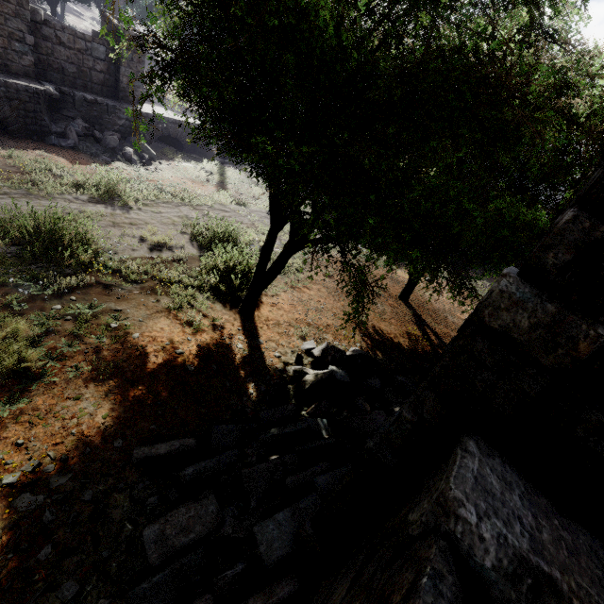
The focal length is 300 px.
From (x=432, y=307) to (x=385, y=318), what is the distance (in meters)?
3.70

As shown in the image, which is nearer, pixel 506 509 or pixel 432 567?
pixel 432 567

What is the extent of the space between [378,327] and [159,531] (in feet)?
23.2

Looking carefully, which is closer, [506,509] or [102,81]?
[506,509]

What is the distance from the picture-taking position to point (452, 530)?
1.15m

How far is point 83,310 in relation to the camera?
16.3ft

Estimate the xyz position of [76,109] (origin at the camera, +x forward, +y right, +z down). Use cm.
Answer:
(1233, -919, -788)

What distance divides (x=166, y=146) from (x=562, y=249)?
19.6m

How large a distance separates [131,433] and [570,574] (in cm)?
420

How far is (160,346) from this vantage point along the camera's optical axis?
5164 millimetres

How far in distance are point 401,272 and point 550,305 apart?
13933 mm

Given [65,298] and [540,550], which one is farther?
[65,298]

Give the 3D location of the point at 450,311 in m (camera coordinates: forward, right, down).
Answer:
(12.56, 6.18, 0.41)

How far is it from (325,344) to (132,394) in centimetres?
357

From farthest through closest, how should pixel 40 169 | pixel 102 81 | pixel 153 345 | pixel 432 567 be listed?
pixel 102 81 > pixel 40 169 > pixel 153 345 > pixel 432 567

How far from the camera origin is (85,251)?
6332 mm

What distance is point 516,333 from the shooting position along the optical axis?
1428 mm

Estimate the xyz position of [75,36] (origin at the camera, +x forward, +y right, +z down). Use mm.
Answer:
(11938, -8934, -10501)

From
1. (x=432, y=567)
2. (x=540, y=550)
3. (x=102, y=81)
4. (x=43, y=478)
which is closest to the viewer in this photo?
(x=432, y=567)

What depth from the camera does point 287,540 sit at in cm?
294

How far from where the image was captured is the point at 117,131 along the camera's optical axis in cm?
1318

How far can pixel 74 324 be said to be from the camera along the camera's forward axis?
4.74 meters

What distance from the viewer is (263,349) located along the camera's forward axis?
612cm
